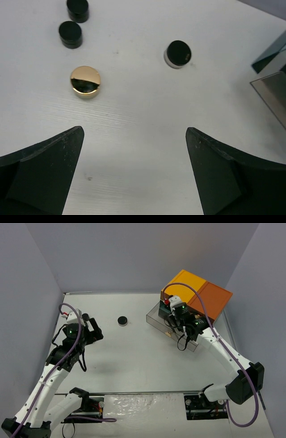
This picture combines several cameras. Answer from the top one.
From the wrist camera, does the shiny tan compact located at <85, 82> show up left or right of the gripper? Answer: Looks like left.
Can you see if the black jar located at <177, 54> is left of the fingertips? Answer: nope
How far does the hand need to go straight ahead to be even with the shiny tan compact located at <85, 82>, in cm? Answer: Close to 16.2 cm.
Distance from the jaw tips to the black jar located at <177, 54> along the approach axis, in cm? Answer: The black jar located at <177, 54>: 28.0 cm.
